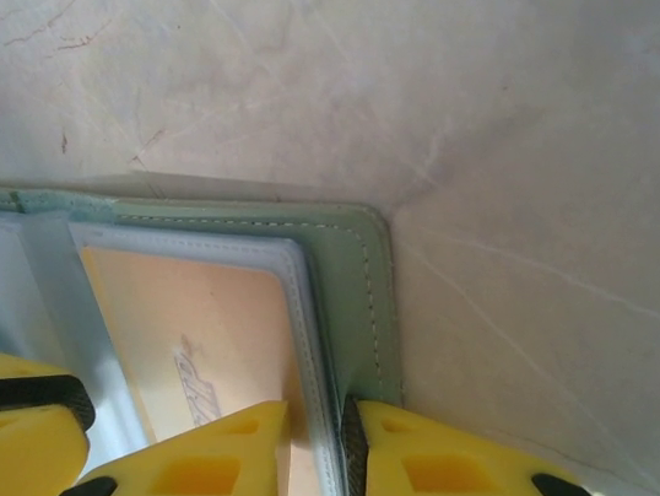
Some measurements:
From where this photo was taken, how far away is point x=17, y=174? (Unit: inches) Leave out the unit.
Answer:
4.8
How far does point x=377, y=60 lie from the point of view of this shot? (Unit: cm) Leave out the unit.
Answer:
6.5
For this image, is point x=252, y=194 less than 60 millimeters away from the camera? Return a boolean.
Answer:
false
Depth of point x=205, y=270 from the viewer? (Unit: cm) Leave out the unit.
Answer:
9.1
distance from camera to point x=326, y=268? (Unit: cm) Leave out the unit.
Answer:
8.0
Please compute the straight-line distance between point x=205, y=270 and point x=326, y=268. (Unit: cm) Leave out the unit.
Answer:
2.5
